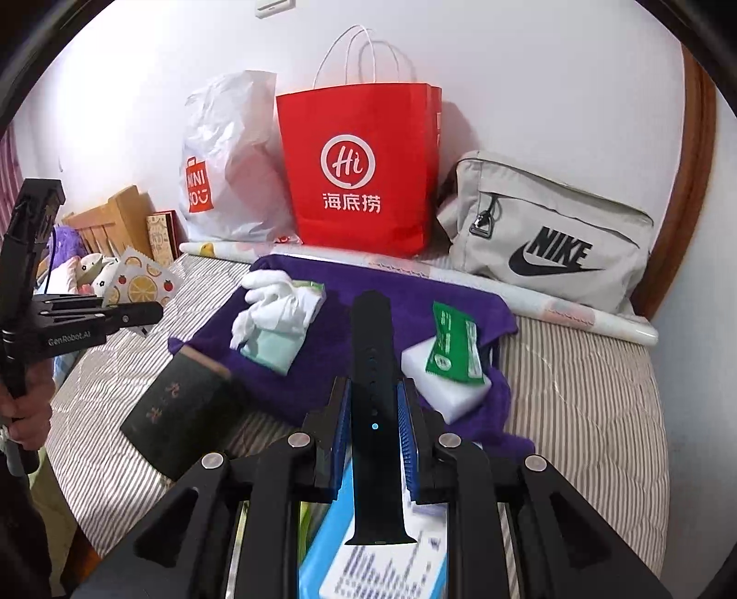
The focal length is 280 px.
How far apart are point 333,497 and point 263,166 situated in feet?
1.628

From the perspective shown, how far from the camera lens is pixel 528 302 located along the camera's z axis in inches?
13.17

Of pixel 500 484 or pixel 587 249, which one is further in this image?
pixel 587 249

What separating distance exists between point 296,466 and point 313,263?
35.4cm

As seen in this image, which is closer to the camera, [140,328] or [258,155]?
[140,328]

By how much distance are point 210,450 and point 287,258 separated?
0.287m

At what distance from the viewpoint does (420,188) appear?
36.7cm

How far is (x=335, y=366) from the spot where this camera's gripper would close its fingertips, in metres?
0.178

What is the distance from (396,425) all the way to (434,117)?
0.403 metres

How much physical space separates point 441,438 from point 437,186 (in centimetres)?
43.1

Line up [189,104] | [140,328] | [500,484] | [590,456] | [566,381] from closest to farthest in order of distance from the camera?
1. [500,484]
2. [140,328]
3. [590,456]
4. [566,381]
5. [189,104]

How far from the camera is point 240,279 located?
43.4 centimetres

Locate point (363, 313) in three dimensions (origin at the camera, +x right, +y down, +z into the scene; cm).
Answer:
(-0.6, 0.0, 14.3)

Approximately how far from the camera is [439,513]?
0.476 feet

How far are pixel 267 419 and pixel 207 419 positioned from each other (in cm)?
6.6

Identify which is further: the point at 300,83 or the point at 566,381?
the point at 300,83

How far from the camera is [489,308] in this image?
1.049ft

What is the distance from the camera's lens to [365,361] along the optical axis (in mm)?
124

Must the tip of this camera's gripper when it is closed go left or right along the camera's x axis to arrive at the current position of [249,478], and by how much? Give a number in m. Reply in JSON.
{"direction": "left", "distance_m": 0.035}

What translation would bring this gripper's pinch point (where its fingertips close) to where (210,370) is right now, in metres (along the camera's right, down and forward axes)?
(-0.152, 0.016, 0.098)

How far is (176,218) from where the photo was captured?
2.345 feet

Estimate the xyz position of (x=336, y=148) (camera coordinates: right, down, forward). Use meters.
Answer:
(-0.054, -0.238, 0.357)

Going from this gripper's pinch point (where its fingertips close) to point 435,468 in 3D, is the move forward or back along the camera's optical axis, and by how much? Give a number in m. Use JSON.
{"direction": "back", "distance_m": 0.062}

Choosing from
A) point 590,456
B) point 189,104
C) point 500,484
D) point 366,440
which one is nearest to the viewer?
point 500,484

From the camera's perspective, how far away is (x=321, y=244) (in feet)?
1.597

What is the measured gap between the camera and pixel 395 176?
1.191 feet

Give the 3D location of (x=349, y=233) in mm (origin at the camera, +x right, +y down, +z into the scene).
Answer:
(-40, -130, 451)
